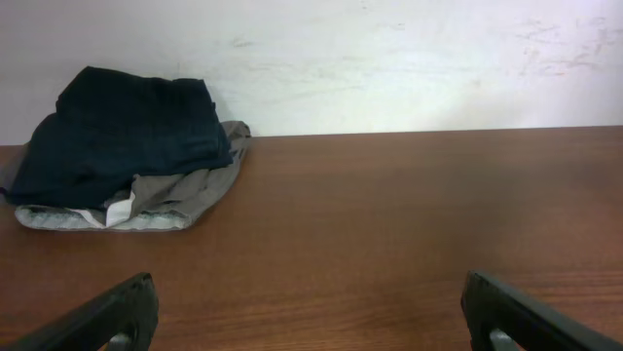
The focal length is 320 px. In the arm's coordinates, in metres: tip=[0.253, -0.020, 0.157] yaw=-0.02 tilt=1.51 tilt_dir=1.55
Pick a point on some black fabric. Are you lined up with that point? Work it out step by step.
Black fabric: at (132, 126)
Going straight down, the gripper lands: below the picture
Offset right in the picture ≈ -0.257 m
Offset up in the picture ≈ 0.359 m
Picture right, in the arm's axes = (cos(yaw), sin(yaw)) = (cos(-0.02), sin(-0.02)) = (1.000, -0.020)
Picture up, in the arm's axes = (-sin(yaw), cos(yaw)) = (0.020, 1.000)
Move = offset right × picture right + offset up × picture up = -0.257 × (1.000, -0.020) + 0.359 × (0.020, 1.000) = (-0.250, 0.364) m
Target = tip + move = (0.253, -0.020) + (-0.250, 0.364) = (0.003, 0.344) m
Distance to move = √((-0.250)² + 0.364²) = 0.442 m
Lined up (within 0.02 m)? 0.442 ≥ 0.02, so no
